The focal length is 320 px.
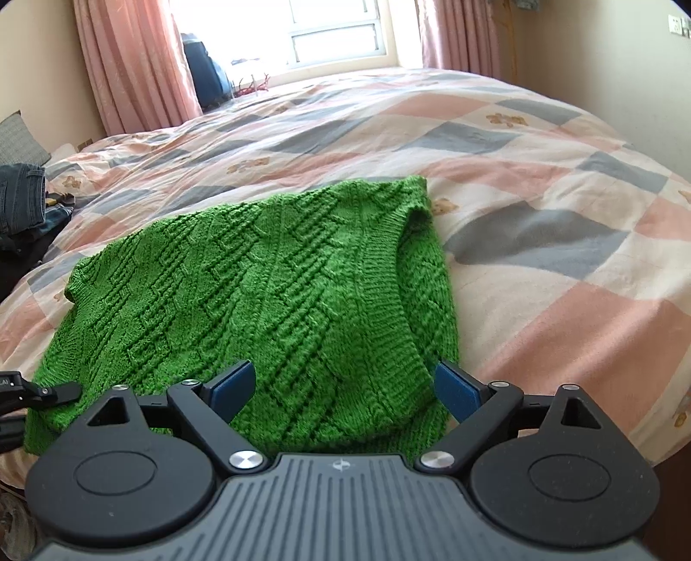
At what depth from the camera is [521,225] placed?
26.8 centimetres

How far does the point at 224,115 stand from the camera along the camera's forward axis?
1043 mm

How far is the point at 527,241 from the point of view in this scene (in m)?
0.255

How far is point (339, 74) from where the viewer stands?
2171mm

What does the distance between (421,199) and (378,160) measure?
19.5cm

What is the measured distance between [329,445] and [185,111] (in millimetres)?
2093

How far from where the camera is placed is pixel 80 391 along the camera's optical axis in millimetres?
194

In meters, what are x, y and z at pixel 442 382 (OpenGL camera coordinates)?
(0.041, -0.037, -0.126)

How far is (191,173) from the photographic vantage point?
0.628m

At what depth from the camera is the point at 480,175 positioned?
0.331 metres

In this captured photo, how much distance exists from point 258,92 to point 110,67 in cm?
113.0

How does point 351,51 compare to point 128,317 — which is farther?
point 351,51

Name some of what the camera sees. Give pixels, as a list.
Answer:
- green cable-knit sweater (268, 294)

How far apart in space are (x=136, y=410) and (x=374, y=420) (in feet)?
0.370

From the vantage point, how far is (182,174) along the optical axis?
64.7 cm

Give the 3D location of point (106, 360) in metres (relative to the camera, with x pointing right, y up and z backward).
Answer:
(-0.189, -0.054, -0.202)

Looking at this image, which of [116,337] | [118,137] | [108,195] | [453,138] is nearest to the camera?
[116,337]

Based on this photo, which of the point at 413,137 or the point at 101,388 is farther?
the point at 413,137
